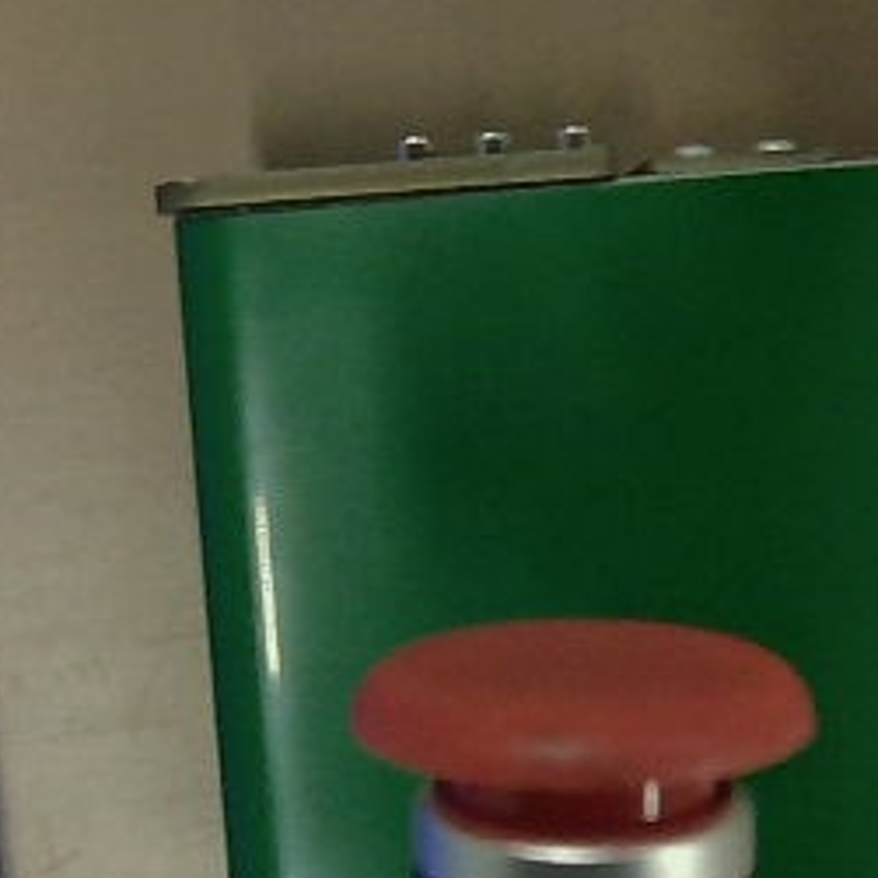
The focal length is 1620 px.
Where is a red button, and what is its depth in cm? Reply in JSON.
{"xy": [571, 701], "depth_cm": 15.2}
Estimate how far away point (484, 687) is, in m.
0.157
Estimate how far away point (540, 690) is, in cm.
15.6
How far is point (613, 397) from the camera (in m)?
0.294
